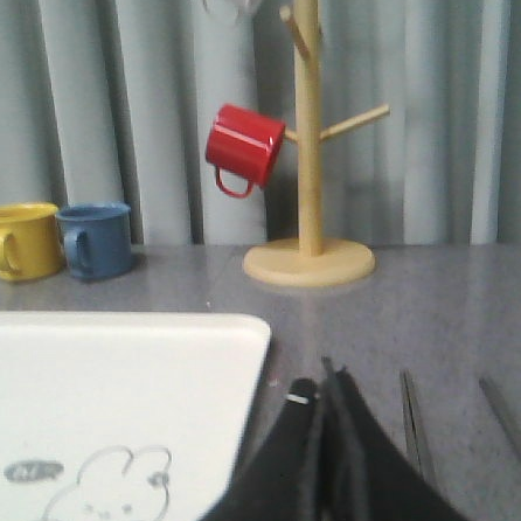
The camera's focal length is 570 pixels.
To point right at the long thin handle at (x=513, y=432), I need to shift 0.114 m to the right and 0.144 m down.
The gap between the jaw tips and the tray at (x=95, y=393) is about 0.315 m.
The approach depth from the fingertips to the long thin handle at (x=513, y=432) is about 0.189 m.
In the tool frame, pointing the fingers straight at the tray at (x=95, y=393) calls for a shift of 0.152 m to the left and 0.148 m down.
